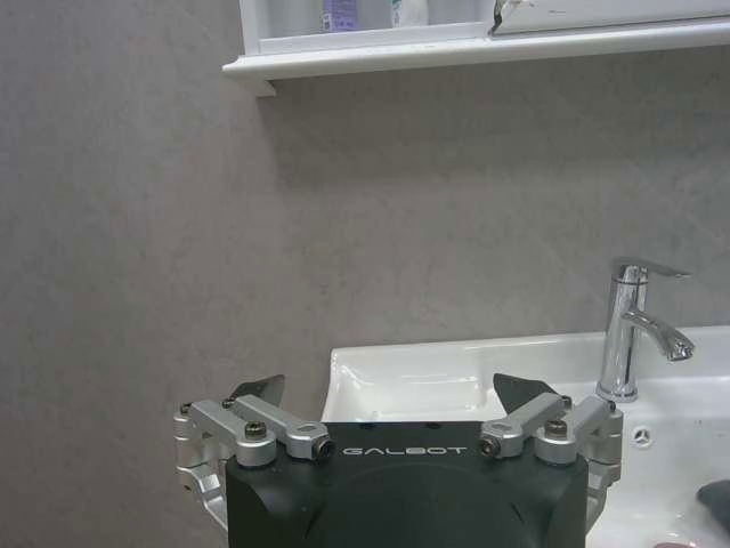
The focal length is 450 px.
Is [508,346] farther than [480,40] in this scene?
Yes

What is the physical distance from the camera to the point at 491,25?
47.7cm

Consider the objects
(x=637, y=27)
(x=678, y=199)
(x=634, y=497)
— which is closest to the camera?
(x=637, y=27)

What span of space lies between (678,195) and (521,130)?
237 mm

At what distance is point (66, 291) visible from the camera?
2.201 ft

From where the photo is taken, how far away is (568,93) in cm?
59.0

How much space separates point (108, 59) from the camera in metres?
0.60

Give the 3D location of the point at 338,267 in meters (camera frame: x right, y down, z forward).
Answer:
(-0.041, -0.017, 0.650)

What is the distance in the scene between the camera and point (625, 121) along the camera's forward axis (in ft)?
1.96

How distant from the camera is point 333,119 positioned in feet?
1.99

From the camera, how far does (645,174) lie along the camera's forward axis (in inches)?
24.01

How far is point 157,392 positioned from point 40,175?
0.36m

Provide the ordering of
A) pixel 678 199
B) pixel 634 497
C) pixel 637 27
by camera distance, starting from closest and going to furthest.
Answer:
pixel 637 27 < pixel 634 497 < pixel 678 199

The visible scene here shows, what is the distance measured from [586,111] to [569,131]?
0.03 meters

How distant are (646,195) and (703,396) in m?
0.28

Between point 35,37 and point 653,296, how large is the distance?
92.5cm

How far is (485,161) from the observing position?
0.61 meters

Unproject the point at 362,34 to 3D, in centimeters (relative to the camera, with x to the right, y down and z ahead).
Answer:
(-0.5, -26.9, 49.2)

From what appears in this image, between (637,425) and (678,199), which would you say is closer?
(637,425)

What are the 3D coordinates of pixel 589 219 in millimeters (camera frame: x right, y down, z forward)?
(311, -84, 625)

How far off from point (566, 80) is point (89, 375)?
0.82 meters

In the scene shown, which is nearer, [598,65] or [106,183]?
[598,65]

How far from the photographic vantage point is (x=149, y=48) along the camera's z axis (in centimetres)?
59.3
